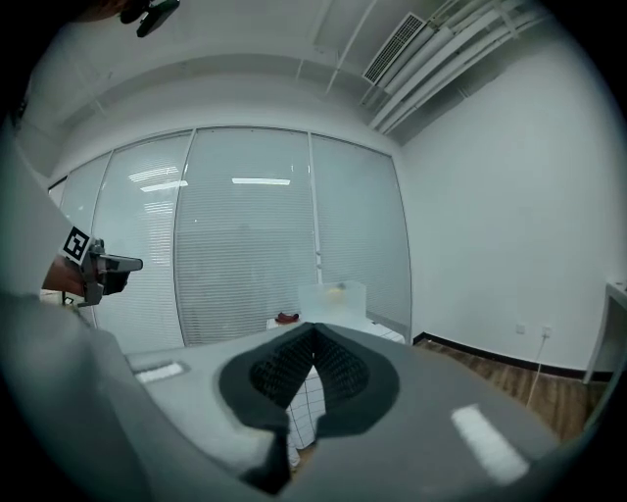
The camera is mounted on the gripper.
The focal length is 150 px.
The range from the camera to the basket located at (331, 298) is 0.716 metres.
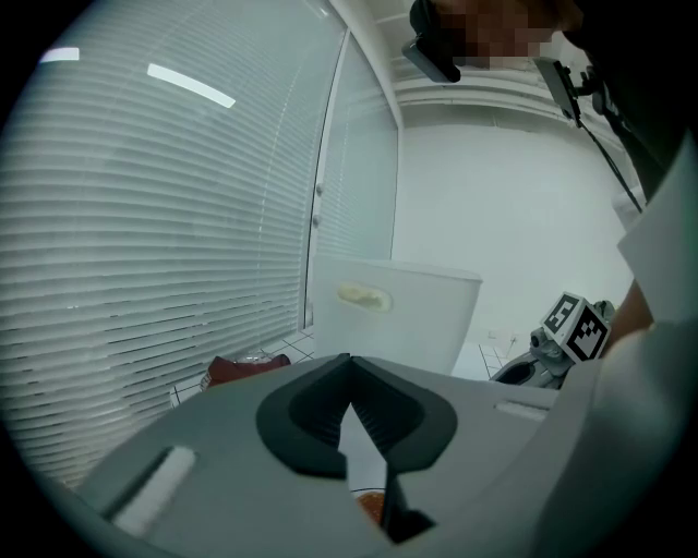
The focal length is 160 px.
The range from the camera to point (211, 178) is 0.241 metres.
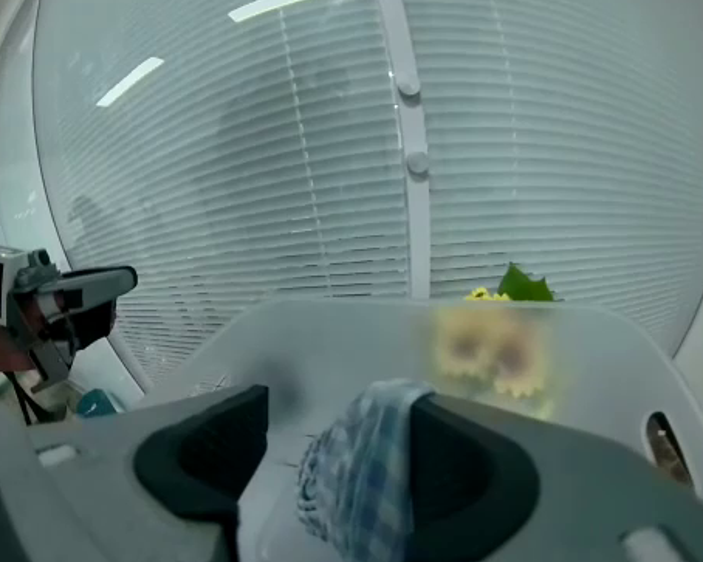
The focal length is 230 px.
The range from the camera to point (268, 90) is 0.302 metres.
